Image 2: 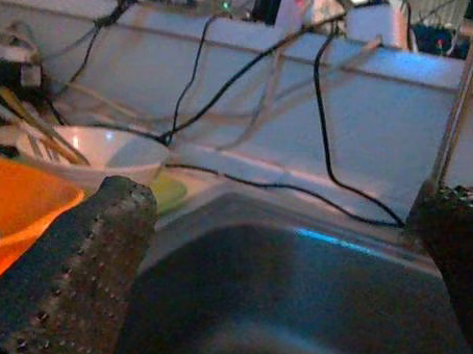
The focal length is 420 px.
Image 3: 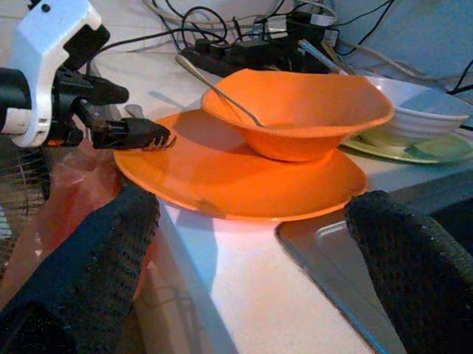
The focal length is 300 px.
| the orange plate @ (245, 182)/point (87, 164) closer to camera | The orange plate @ (245, 182) |
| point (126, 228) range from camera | 77 millimetres |
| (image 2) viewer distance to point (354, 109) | 543 millimetres |
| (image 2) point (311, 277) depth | 525 millimetres |
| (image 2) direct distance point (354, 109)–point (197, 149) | 253 millimetres |
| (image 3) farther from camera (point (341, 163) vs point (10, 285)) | Point (10, 285) |
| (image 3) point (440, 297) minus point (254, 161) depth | -232 millimetres |
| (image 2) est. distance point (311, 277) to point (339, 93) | 243 millimetres |
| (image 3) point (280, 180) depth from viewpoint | 270 millimetres |
